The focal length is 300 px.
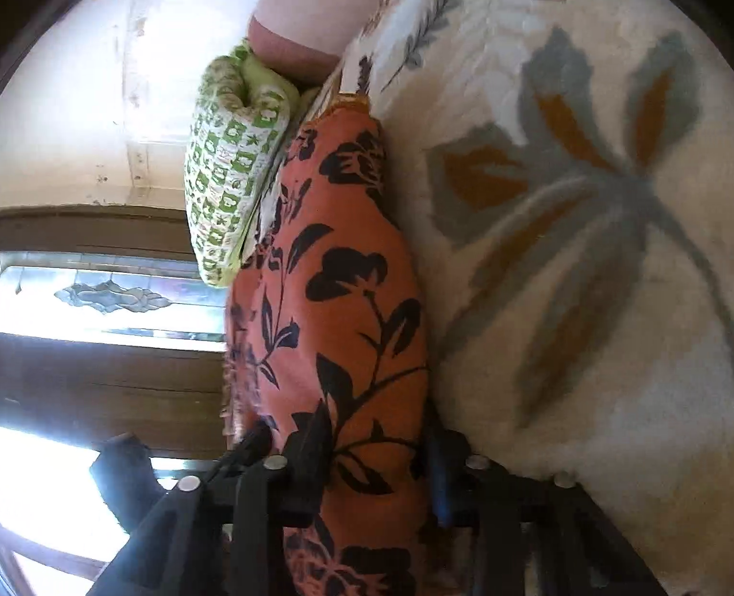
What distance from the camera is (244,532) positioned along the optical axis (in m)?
0.043

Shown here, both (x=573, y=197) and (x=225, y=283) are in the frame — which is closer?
(x=573, y=197)

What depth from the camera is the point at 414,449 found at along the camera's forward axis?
0.080 m

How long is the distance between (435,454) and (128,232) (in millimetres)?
1267

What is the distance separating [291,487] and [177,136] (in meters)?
1.199

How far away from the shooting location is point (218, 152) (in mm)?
424

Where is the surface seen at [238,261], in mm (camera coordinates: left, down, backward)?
(309, -94, -666)

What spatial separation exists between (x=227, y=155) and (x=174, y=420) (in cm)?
86.4

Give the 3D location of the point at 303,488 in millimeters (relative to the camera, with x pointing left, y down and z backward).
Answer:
(16, 47, -61)

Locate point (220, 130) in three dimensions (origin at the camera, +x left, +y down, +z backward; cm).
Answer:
(24.0, -28.3, -39.1)

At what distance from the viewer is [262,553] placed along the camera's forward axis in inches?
1.52

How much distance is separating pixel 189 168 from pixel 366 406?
62.3cm

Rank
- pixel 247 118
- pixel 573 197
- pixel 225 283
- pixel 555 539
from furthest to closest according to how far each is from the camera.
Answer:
pixel 225 283, pixel 247 118, pixel 573 197, pixel 555 539

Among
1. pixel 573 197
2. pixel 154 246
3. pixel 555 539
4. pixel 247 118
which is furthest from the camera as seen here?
pixel 154 246

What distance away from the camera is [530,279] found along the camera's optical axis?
0.221 ft

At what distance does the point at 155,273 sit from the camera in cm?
89.4

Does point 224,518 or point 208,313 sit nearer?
point 224,518

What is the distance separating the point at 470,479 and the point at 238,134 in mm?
514

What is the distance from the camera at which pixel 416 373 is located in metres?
0.089

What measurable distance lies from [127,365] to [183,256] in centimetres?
45.9

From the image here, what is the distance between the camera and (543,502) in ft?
0.149

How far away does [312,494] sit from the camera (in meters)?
0.062

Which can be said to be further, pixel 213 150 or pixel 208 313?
pixel 208 313
